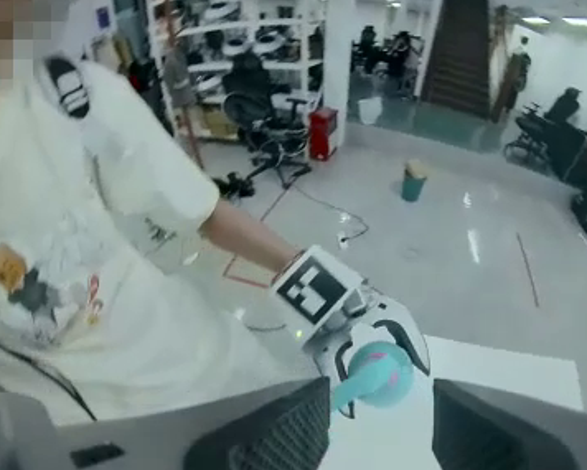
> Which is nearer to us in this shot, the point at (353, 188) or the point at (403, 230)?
the point at (403, 230)
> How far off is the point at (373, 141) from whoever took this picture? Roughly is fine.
3.1 m
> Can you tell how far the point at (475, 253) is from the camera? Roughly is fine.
1.8 m
